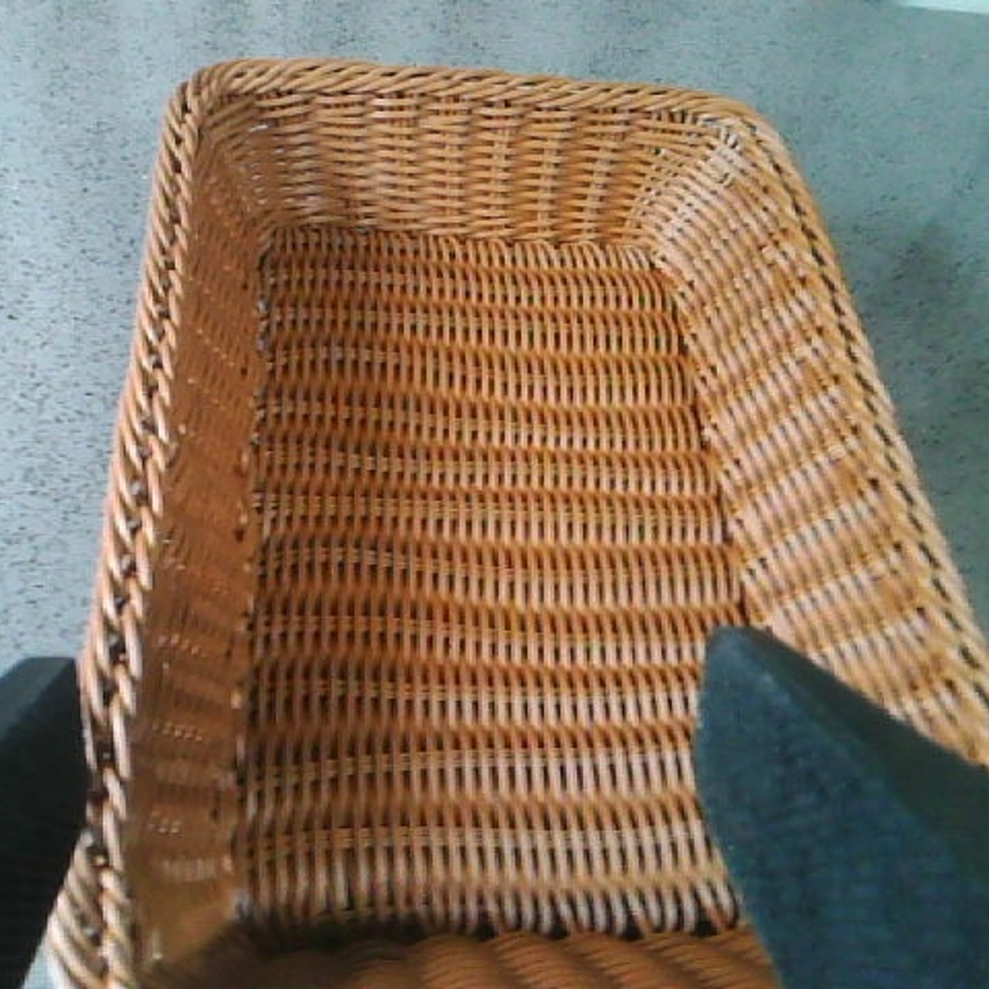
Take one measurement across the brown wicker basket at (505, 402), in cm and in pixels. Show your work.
True span ≈ 24.1 cm
Opposite edges: (106, 523), (938, 532)
Span in the image = √((938 − 106)² + (532 − 523)²) = 832 px
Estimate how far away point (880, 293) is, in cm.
46.2
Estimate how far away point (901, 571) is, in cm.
30.1
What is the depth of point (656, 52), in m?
0.547
